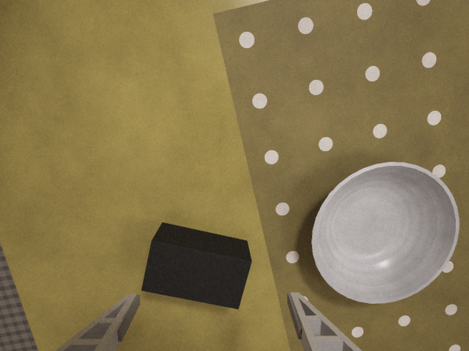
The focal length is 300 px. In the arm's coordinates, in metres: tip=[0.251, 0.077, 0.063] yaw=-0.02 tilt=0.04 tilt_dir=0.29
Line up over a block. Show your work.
Block: at (197, 266)
Spot straight below the gripper: (217, 222)
Error right in the image ≈ -0.015 m
Error up in the image ≈ -0.020 m
Image right, in the arm's axes = (cos(yaw), sin(yaw)) = (cos(-0.02), sin(-0.02)) = (1.000, -0.020)
Image up, in the arm's axes = (-sin(yaw), cos(yaw)) = (0.020, 1.000)
Move = error right · image right + error up · image up = -0.015 · (1.000, -0.020) + (-0.020) · (0.020, 1.000) = (-0.015, -0.020) m
New position = tip + move = (0.251, 0.077) + (-0.015, -0.020) = (0.236, 0.057) m
Distance to move = √((-0.015)² + (-0.020)²) = 0.025 m
Lined up already (within 0.02 m)? 0.025 ≥ 0.02, so no
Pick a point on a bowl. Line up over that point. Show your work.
Bowl: at (385, 232)
Spot straight below the gripper: (217, 222)
Error right in the image ≈ 0.159 m
Error up in the image ≈ -0.012 m
Image right, in the arm's axes = (cos(yaw), sin(yaw)) = (cos(-0.02), sin(-0.02)) = (1.000, -0.020)
Image up, in the arm's axes = (-sin(yaw), cos(yaw)) = (0.020, 1.000)
Move = error right · image right + error up · image up = 0.159 · (1.000, -0.020) + (-0.012) · (0.020, 1.000) = (0.159, -0.015) m
New position = tip + move = (0.251, 0.077) + (0.159, -0.015) = (0.410, 0.062) m
Distance to move = √(0.159² + (-0.015)²) = 0.160 m
Lined up already (within 0.02 m)? 0.160 ≥ 0.02, so no
